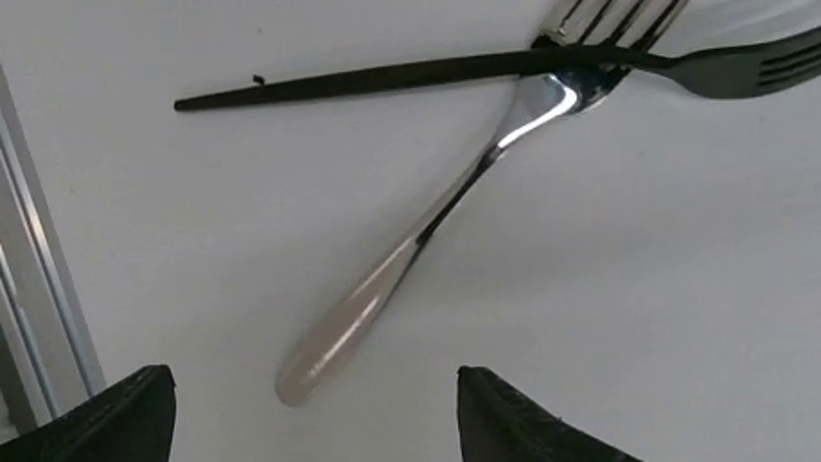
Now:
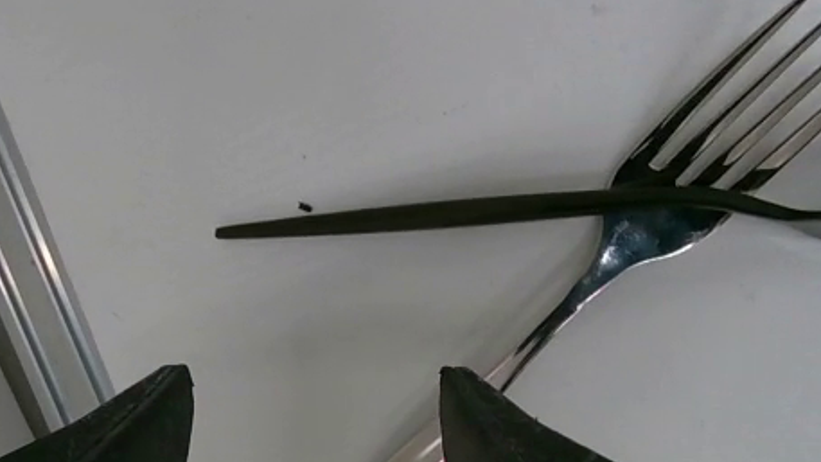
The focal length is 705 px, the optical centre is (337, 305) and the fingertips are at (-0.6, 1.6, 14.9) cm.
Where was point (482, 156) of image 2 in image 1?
[418, 26]
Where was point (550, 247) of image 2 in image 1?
[472, 110]
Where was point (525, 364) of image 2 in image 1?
[445, 220]
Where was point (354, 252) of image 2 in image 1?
[301, 120]
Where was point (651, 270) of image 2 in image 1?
[560, 131]
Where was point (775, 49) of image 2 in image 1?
out of view
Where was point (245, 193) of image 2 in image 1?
[203, 67]
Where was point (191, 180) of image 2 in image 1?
[155, 56]
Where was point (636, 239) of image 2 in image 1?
[548, 98]
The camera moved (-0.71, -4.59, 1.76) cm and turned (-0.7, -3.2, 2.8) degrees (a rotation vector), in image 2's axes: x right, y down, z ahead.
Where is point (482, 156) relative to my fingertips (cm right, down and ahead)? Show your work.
Same point in image 1: (418, 26)
Lens distortion: small
With the camera's turn undone = (418, 26) rotated by (0.7, 3.2, -2.8) degrees = (445, 9)
Shift in y = 9 - 156 = -147 px
Pixels from centre = 9 - 305 = -296 px
Depth = (focal length * move down - pixels from centre * move ahead) / shift = (705 * (-4.59) - (-296) * 1.76) / (-147) = (-3235.95 - (-520.96)) / (-147) = -2714.99 / (-147) = 18.5 cm
Right of the camera = (x - centre x) * depth / focal length = (482 - 337) * 18.5 / 705 = 3.8 cm
Down from the camera = (y - centre y) * depth / focal length = (156 - 305) * 18.5 / 705 = -3.9 cm
Offset = (right, down, depth) - fingertips = (3.8, -3.9, 18.5) - (-0.6, 1.6, 14.9) = (4.4, -5.5, 3.6) cm
Between the fingers? no
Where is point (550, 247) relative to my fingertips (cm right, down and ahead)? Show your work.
Same point in image 1: (472, 110)
Lens distortion: small
With the camera's turn undone = (472, 110) rotated by (0.7, 3.2, -2.8) degrees = (504, 91)
Shift in y = 91 - 247 = -156 px
Pixels from centre = 91 - 305 = -214 px
Depth = (focal length * move down - pixels from centre * move ahead) / shift = (705 * (-4.59) - (-214) * 1.76) / (-156) = (-3235.95 - (-376.64)) / (-156) = -2859.31 / (-156) = 18.3 cm
Right of the camera = (x - centre x) * depth / focal length = (550 - 337) * 18.3 / 705 = 5.5 cm
Down from the camera = (y - centre y) * depth / focal length = (247 - 305) * 18.3 / 705 = -1.5 cm
Offset = (right, down, depth) - fingertips = (5.5, -1.5, 18.3) - (-0.6, 1.6, 14.9) = (6.1, -3.1, 3.4) cm
Between the fingers? no
